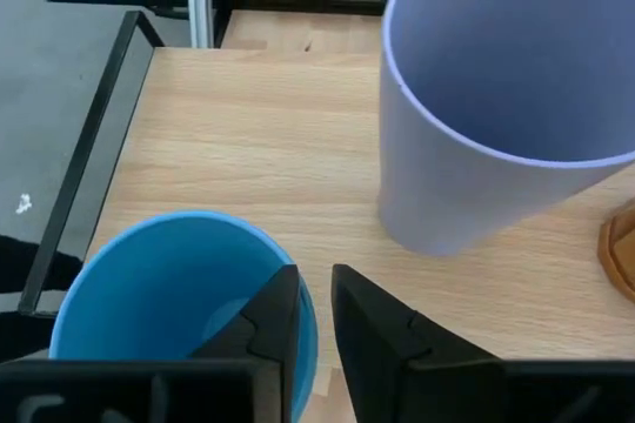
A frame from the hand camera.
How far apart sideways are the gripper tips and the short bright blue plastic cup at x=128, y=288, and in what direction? 2.4 inches to the left
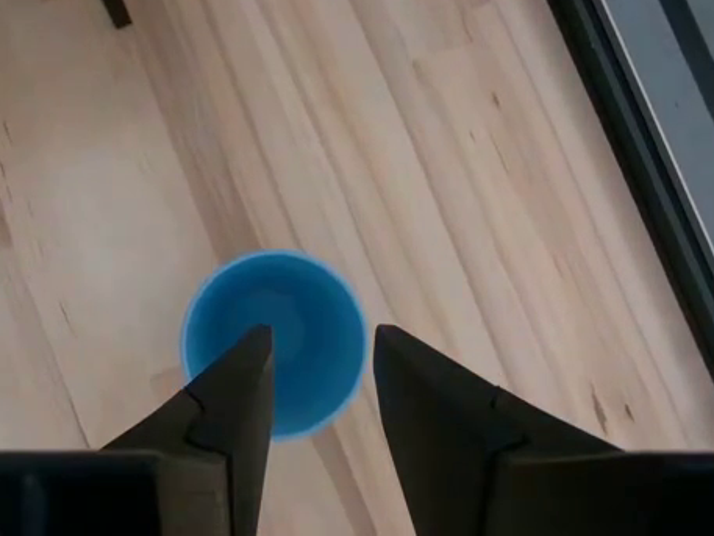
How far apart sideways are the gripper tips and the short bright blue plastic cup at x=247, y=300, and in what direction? 1.3 inches to the left
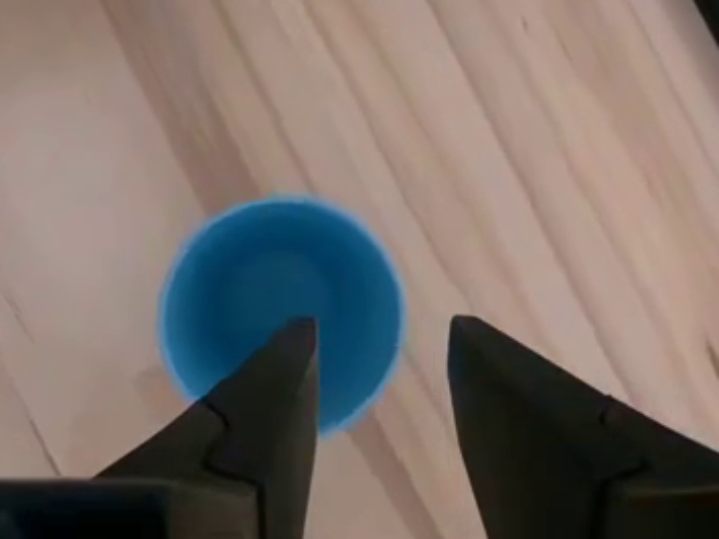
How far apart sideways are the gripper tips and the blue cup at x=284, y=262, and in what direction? 1.3 inches to the left
